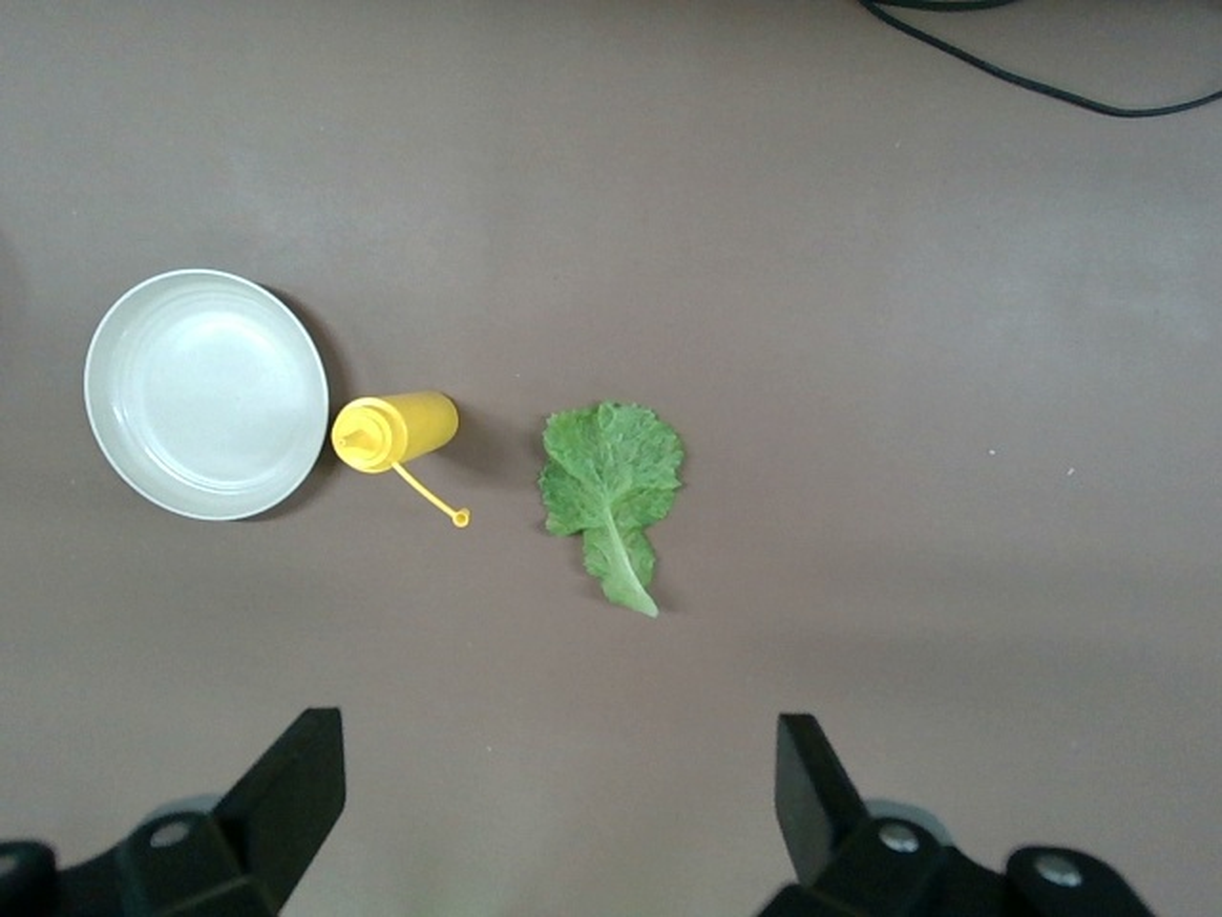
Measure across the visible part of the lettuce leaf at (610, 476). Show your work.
Physical span ≈ 13.9 cm
Edge pixels: (597, 576), (620, 403)
Apparent span = √((620 - 597)² + (576 - 403)²) = 175 px
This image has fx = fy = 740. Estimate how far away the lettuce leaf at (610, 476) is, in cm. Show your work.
Distance from the camera = focal length · physical span / apparent span = 740 · 13.9 / 175 = 58.8 cm
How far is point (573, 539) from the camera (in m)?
0.617
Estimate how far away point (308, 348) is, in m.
0.582
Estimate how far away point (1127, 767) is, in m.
0.626
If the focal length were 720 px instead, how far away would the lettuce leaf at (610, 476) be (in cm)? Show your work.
Distance from the camera = focal length · physical span / apparent span = 720 · 13.9 / 175 = 57.2 cm
